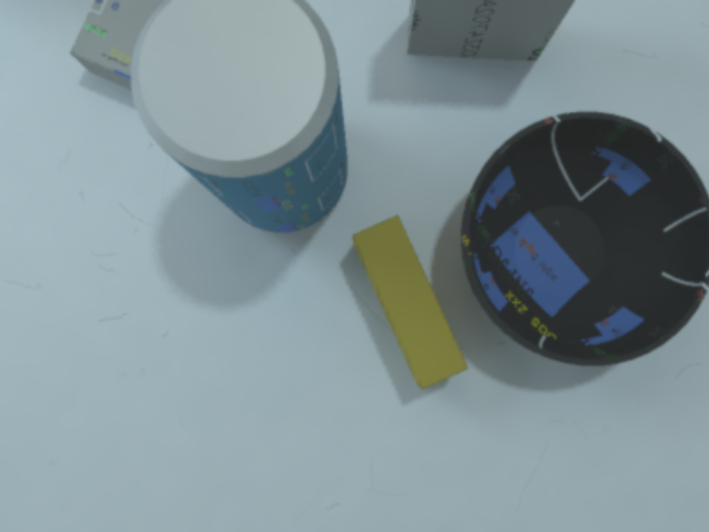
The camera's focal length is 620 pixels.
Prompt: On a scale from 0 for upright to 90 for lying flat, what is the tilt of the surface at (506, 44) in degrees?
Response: 0°

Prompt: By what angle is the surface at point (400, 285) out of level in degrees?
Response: 0°

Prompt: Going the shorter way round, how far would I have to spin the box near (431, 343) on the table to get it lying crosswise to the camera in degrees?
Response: 66°

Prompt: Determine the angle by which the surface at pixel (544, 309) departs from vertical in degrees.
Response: 54°

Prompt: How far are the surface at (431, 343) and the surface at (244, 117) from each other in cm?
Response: 13.3 centimetres

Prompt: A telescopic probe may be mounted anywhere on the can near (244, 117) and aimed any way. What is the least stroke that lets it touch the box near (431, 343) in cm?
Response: 1.9 centimetres

